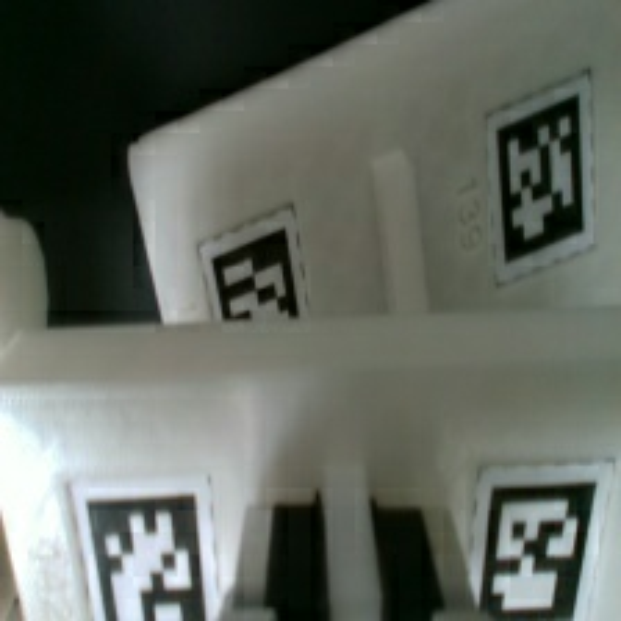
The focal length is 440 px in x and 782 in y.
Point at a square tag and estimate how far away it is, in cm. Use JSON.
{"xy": [539, 148], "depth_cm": 10.7}
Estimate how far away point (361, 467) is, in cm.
7.5
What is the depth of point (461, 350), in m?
0.073
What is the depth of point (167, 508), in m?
0.076
